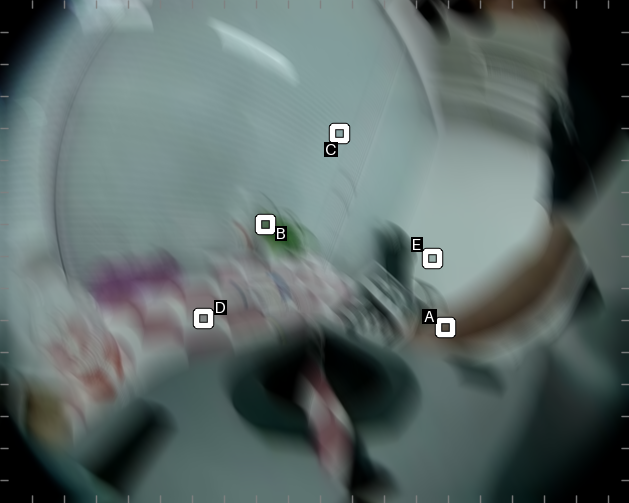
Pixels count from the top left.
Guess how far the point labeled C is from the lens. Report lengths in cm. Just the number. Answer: 58.4
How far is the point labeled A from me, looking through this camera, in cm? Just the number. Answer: 14.1
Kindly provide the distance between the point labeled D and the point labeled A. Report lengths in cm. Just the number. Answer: 41.1
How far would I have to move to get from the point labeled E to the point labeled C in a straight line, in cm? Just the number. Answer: 148.3
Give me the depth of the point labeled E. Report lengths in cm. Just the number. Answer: 134.9
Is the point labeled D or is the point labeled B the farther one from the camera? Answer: point labeled B
